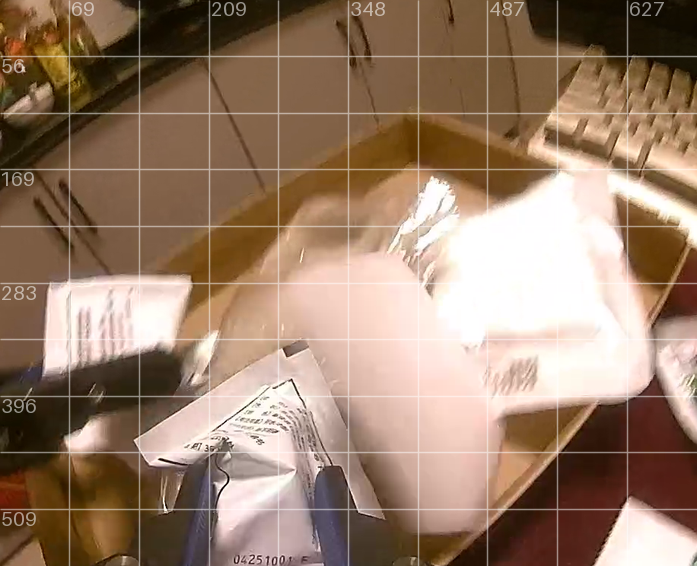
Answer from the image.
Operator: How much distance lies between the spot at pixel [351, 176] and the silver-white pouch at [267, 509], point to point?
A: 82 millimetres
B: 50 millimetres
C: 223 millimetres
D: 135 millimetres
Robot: C: 223 millimetres
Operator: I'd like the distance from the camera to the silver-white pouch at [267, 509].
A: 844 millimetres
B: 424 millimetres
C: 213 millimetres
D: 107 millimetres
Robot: D: 107 millimetres
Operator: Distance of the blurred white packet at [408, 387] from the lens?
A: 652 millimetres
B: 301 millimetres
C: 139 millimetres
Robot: C: 139 millimetres
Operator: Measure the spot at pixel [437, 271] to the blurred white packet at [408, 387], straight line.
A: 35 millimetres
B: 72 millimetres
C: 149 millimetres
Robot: B: 72 millimetres
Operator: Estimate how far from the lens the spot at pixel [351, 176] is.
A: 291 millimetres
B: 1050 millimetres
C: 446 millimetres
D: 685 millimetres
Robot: A: 291 millimetres
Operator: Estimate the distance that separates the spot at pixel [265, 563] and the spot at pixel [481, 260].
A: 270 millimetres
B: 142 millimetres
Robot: B: 142 millimetres
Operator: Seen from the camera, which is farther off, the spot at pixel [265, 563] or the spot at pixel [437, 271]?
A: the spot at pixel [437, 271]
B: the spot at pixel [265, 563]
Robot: A: the spot at pixel [437, 271]
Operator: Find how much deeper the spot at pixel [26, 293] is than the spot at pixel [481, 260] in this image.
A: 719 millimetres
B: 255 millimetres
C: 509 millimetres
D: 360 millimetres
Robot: C: 509 millimetres
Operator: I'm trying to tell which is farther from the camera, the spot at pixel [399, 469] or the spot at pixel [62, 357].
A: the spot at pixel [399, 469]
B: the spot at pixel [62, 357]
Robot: B: the spot at pixel [62, 357]
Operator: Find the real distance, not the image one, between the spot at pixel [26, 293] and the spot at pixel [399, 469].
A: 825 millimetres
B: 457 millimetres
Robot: A: 825 millimetres
